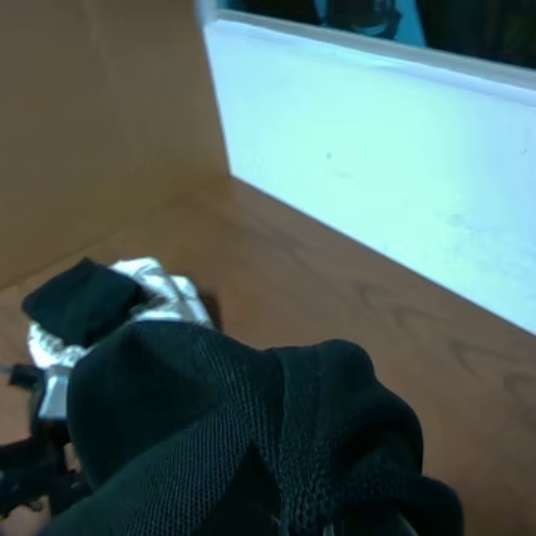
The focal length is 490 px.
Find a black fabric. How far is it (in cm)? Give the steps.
Pixel: (79, 305)
Edges: (45, 330), (125, 276)
Apparent size = √((125 - 45)² + (330 - 276)²) = 97 px
Physical size ≈ 12.9 cm
Depth = focal length · physical size / apparent size = 490 · 12.9 / 97 = 65.2 cm
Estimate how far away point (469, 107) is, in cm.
65.3
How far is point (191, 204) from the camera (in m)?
1.132
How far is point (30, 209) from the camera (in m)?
0.925
